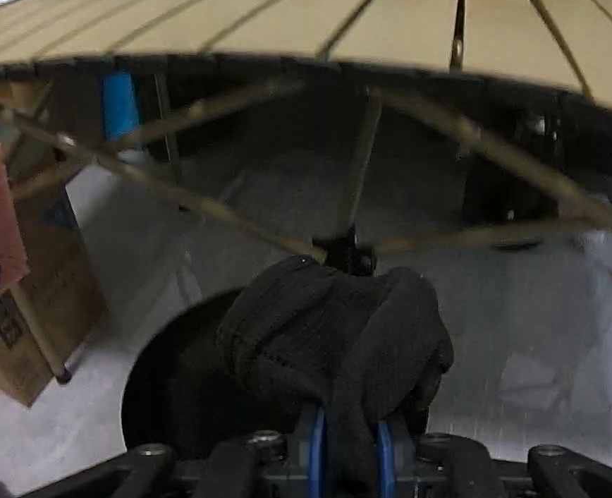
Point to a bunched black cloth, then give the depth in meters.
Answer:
[343,329], 0.136 meters

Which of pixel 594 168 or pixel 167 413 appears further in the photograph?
pixel 594 168

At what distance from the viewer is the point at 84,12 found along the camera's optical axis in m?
0.353

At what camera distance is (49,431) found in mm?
630

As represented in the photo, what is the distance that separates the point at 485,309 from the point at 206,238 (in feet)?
1.614

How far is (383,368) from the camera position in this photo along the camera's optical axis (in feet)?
0.406

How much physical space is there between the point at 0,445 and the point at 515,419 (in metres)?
0.710

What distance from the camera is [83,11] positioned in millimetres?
358

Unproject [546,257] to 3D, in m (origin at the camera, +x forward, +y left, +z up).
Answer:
(0.855, -0.421, -0.011)

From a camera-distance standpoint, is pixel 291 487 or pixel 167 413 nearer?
pixel 291 487

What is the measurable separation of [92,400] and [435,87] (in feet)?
2.113

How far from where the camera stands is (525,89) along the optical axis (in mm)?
197

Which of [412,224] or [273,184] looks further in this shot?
[273,184]

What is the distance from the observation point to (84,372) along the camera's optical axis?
2.325ft

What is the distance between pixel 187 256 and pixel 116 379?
0.268 m

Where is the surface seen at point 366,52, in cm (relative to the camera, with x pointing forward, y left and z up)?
(22.7, -2.6, 9.0)

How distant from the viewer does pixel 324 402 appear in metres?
0.122

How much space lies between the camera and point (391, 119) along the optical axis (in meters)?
1.262
